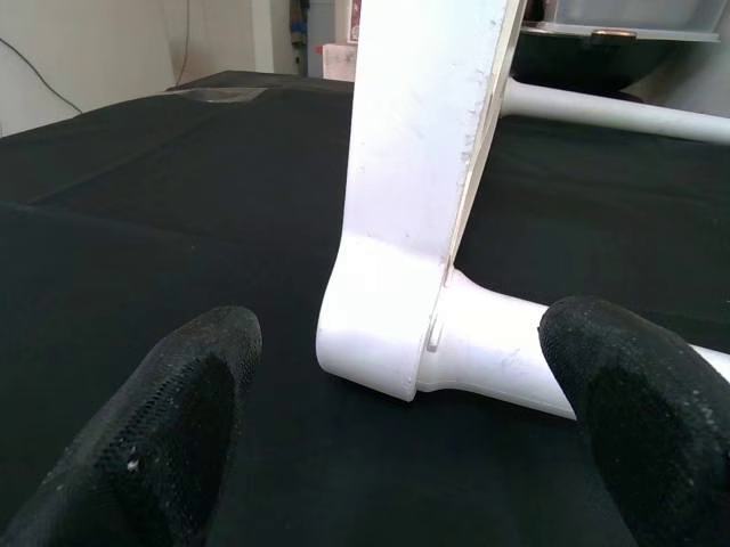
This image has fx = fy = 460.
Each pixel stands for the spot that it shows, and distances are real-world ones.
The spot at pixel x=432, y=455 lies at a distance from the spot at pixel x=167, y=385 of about 5.8 inches.
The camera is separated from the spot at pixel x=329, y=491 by 6.9 inches.
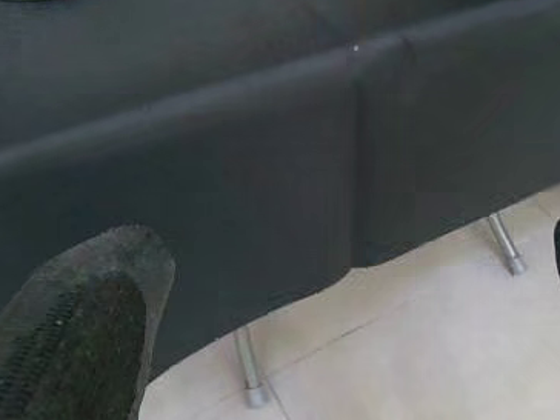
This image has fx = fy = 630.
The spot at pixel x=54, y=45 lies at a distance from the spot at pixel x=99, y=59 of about 0.9 inches.
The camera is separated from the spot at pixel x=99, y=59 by 10.5 inches.
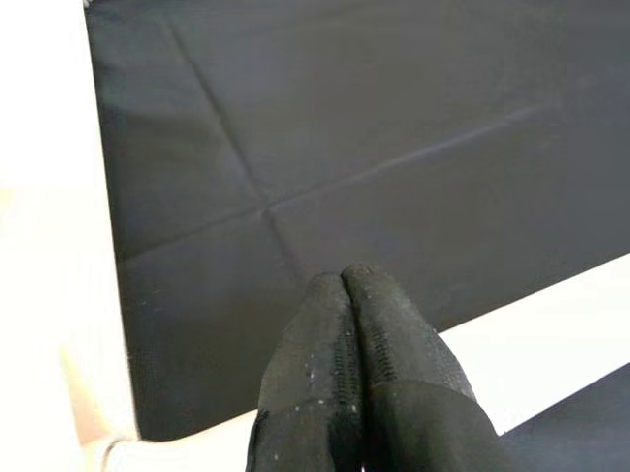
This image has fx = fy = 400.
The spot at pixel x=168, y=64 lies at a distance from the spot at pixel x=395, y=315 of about 16.0 inches.
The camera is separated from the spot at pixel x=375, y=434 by 2.4 inches.
